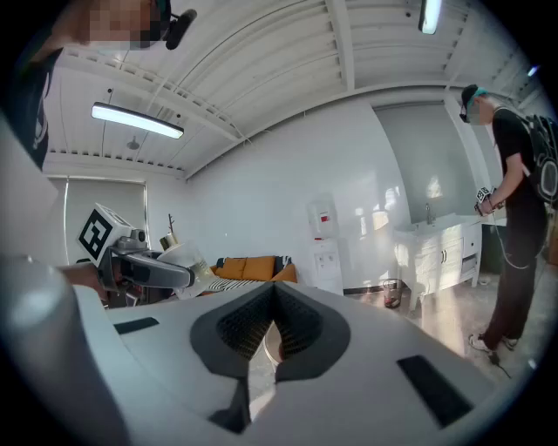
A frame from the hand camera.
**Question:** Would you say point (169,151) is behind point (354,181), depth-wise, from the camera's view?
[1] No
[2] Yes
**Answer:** 2

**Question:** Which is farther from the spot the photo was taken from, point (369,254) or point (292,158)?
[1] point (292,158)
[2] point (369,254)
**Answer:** 1

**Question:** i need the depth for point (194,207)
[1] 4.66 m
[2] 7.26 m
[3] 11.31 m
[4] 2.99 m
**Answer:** 4

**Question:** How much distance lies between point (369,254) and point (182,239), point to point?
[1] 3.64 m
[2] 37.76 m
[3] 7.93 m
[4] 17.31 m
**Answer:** 1

